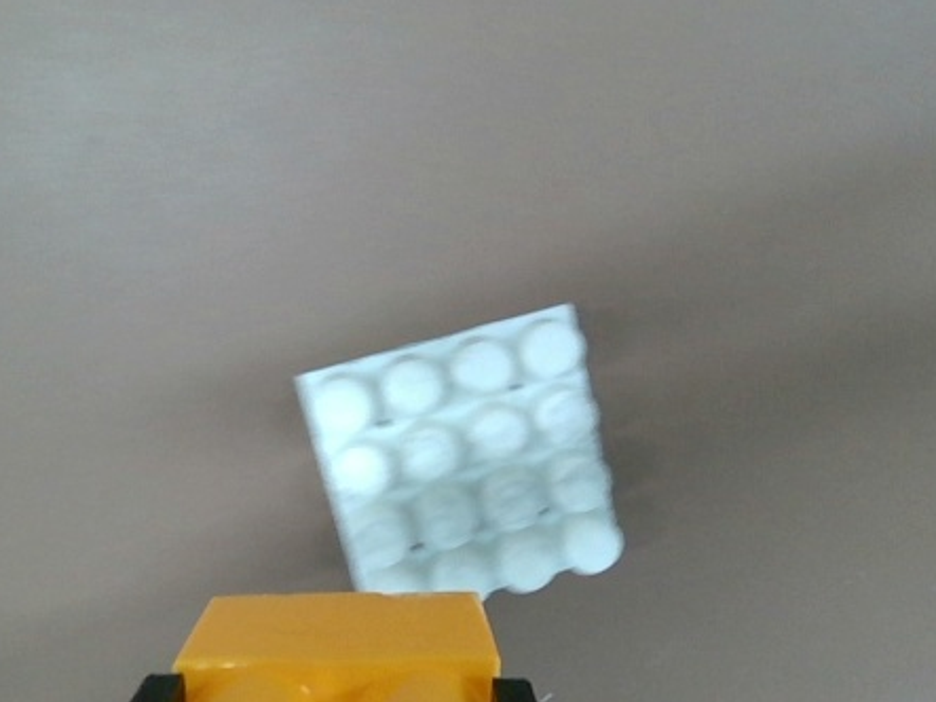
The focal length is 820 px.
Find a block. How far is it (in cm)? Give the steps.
Pixel: (459, 451)
Edges: (332, 505), (597, 434)
Size in the image = sqrt((597 - 332)^2 + (505 - 434)^2) = 274 px
Actual size: about 12.6 cm
Distance = focal length * actual size / size in the image = 820 * 12.6 / 274 = 37.7 cm
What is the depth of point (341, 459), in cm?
36.4
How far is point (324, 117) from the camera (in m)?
0.349
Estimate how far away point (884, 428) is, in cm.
40.9
